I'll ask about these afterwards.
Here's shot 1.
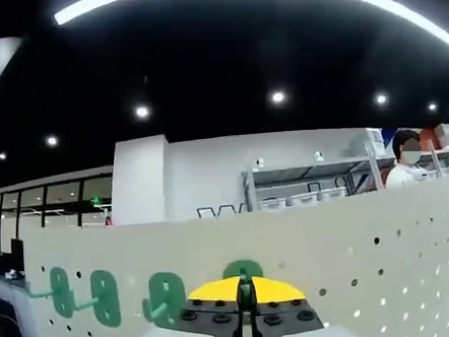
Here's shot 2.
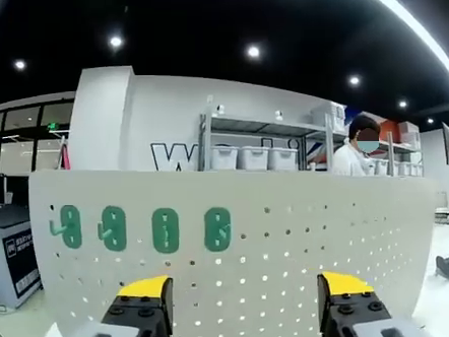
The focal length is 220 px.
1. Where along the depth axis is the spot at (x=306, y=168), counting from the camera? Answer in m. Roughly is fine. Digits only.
3.0
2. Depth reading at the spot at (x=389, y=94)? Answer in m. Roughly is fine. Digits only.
3.0
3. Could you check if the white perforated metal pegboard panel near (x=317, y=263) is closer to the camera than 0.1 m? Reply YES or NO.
NO
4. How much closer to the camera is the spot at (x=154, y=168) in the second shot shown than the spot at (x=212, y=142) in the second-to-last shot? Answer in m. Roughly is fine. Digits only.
0.4
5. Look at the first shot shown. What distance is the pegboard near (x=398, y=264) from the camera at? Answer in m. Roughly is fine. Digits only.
0.1
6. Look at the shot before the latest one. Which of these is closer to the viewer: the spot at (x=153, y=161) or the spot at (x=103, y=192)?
spot at (x=153, y=161)
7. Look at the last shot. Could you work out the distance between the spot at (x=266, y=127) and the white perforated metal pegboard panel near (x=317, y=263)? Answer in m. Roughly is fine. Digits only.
2.4
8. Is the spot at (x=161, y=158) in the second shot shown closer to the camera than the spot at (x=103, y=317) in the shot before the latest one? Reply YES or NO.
NO
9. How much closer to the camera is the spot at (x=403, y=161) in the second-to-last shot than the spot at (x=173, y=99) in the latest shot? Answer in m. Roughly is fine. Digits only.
1.4
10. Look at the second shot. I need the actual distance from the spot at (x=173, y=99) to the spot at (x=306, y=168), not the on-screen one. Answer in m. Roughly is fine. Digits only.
2.1
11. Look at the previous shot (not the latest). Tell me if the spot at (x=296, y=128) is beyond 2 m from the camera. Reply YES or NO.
YES
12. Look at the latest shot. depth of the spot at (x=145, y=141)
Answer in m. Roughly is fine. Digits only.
2.5
